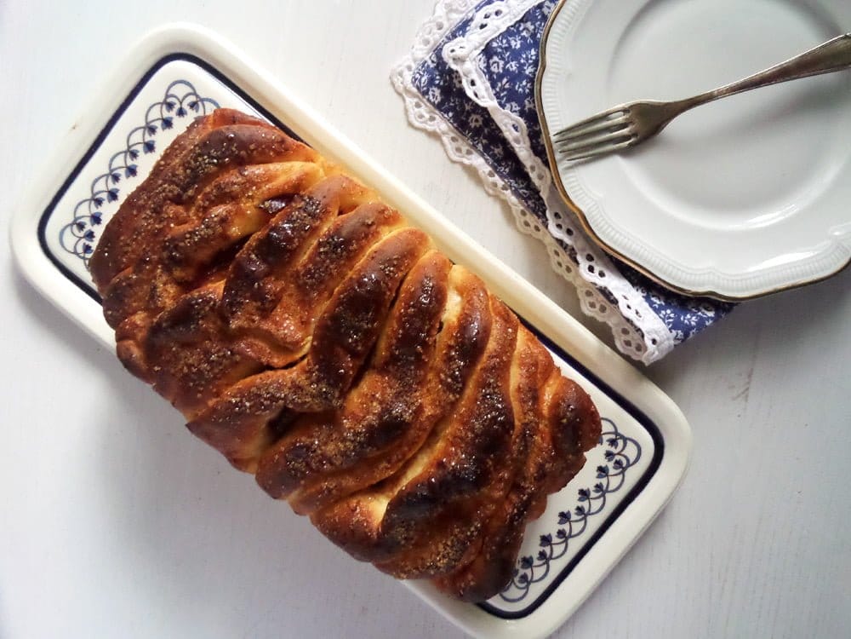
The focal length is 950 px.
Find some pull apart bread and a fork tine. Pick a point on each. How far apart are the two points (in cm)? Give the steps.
Pull apart bread: pixel (339, 354), depth ≈ 43.6 cm
Fork tine: pixel (596, 148), depth ≈ 51.3 cm
Gap across the image ≈ 17.1 cm
Depth gap = 51.3 - 43.6 = 7.7 cm
Total distance = √(gap across the image² + depth gap²) = √(17.1² + 7.7²) = 18.8 cm
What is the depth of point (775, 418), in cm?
55.0
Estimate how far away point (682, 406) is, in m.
0.548
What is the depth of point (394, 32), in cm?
55.2
